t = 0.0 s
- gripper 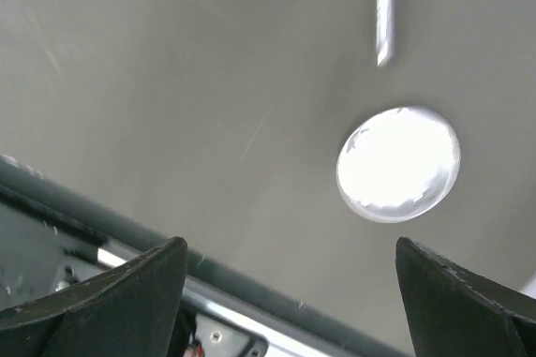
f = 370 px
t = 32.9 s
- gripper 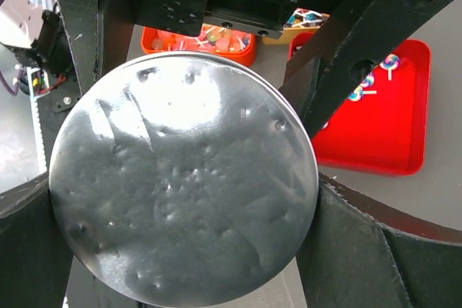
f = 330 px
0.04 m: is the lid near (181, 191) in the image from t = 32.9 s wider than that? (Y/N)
Y
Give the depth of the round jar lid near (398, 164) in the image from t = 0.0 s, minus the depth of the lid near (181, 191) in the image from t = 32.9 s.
0.177 m
